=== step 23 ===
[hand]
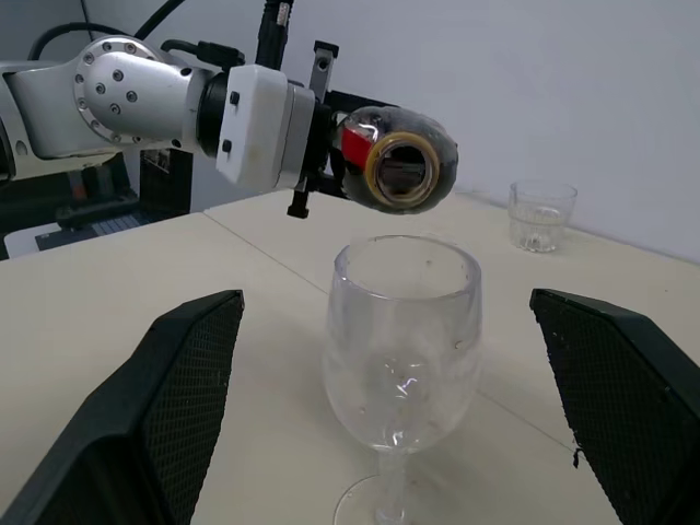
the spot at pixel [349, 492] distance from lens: 27.9 centimeters
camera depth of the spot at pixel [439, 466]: 29.7 centimeters
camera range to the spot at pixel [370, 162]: 18.5 centimeters
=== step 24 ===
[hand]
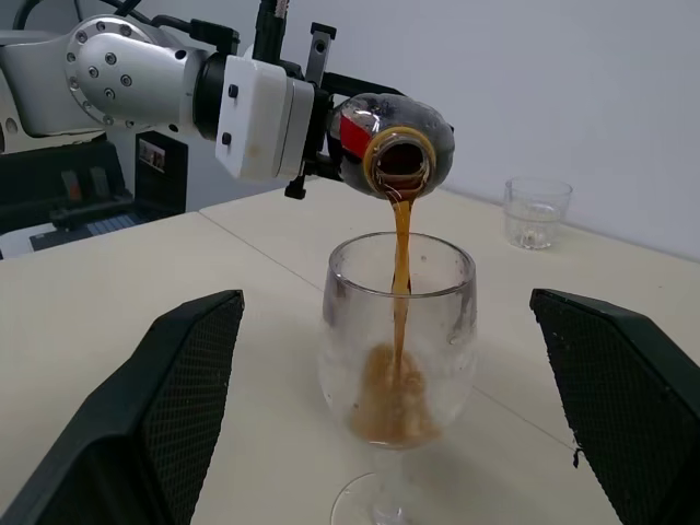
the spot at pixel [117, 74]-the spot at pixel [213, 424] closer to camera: the spot at pixel [213, 424]
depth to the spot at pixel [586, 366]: 8.1 centimeters
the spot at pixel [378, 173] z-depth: 17.9 centimeters
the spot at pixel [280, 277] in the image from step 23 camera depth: 54.2 centimeters
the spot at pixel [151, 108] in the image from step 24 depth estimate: 23.7 centimeters
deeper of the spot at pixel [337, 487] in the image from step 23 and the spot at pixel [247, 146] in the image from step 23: the spot at pixel [337, 487] in the image from step 23
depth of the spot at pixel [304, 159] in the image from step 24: 21.9 centimeters
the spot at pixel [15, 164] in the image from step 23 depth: 23.4 centimeters
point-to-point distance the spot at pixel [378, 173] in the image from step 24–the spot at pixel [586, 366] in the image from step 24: 11.8 centimeters
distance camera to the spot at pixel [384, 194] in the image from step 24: 18.5 centimeters
